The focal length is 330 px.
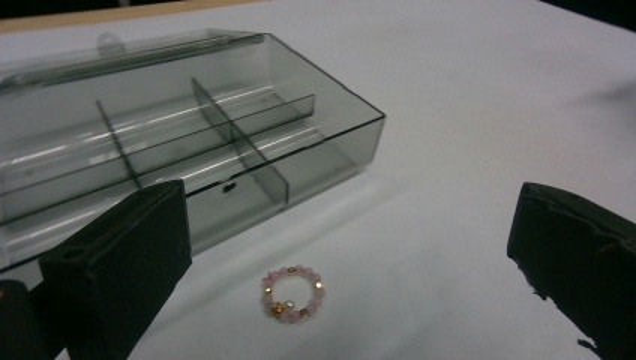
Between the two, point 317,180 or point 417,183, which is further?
point 417,183

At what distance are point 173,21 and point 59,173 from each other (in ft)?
0.766

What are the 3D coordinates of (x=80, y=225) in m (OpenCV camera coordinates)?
(-0.117, 0.022, 0.159)

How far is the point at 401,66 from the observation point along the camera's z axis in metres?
0.317

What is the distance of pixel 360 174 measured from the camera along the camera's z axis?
8.14 inches

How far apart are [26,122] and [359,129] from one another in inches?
7.46

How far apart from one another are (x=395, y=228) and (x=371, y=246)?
19mm

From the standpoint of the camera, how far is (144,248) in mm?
68

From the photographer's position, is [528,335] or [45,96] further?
[45,96]

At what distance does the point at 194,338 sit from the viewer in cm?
13.2

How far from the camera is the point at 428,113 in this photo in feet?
0.863

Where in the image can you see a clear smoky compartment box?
(188, 143)

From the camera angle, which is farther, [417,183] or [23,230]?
[417,183]

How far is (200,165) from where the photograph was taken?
19.2cm

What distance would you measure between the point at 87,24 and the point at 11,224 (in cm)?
26.6

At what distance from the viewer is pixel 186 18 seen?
14.07 inches

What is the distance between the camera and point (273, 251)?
163mm

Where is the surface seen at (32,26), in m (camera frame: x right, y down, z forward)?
(-0.278, -0.150, 0.315)
